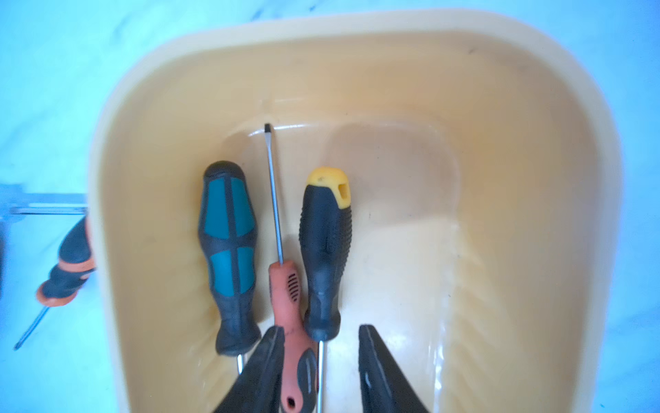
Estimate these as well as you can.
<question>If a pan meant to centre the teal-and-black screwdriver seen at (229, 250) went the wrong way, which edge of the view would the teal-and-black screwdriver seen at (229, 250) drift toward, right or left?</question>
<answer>Left</answer>
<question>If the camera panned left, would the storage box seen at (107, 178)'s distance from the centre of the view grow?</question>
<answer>No</answer>
